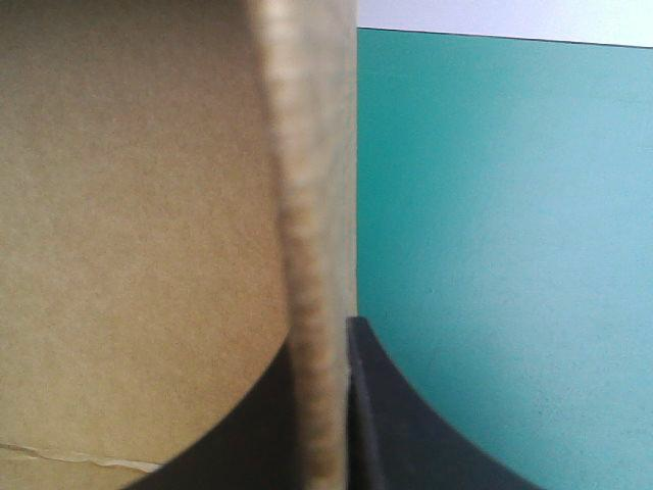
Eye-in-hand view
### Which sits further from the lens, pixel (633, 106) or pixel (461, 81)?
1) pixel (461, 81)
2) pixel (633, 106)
1

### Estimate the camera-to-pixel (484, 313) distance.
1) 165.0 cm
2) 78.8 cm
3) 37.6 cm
3

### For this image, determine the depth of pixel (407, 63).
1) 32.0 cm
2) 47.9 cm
2

